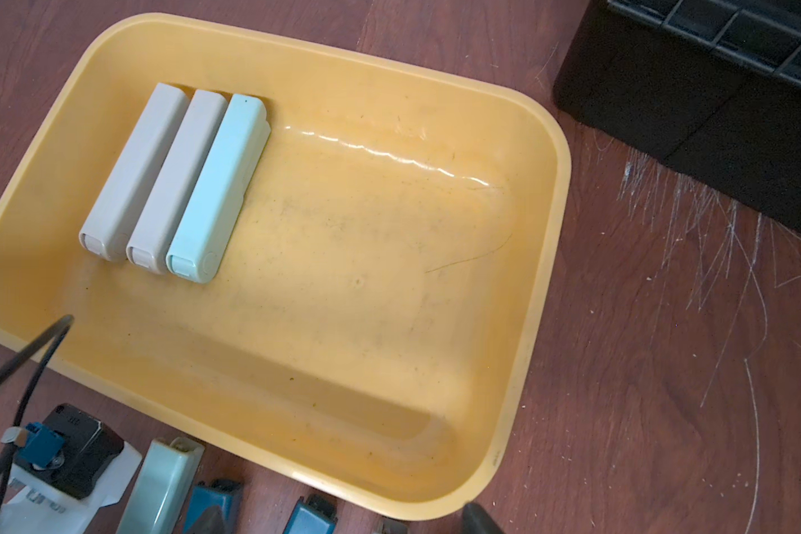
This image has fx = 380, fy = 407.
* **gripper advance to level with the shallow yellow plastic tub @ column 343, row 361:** 6.8 in.
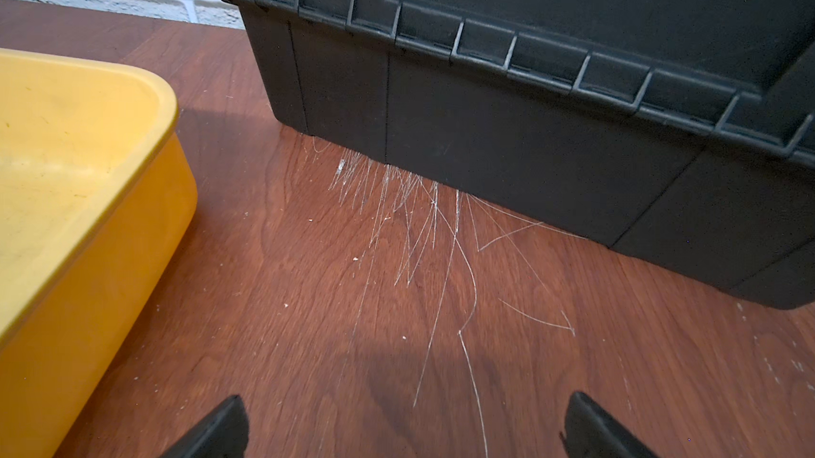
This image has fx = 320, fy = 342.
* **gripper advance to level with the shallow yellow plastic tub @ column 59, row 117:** 5.6 in.
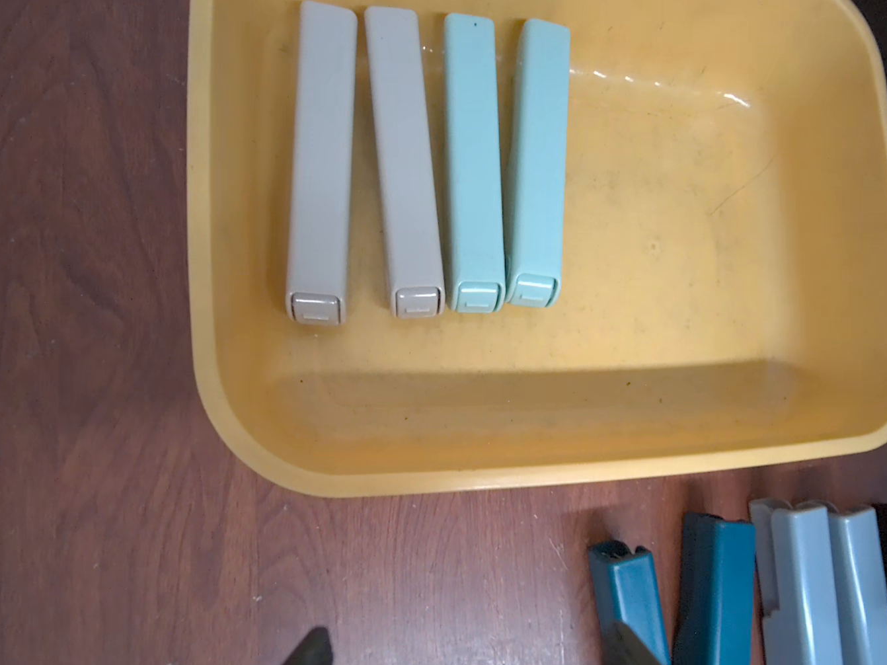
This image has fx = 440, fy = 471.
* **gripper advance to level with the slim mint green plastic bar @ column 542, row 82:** 8.6 in.
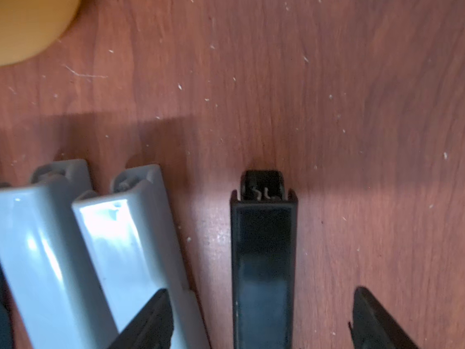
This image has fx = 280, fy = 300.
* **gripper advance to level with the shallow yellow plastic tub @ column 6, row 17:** 1.0 in.
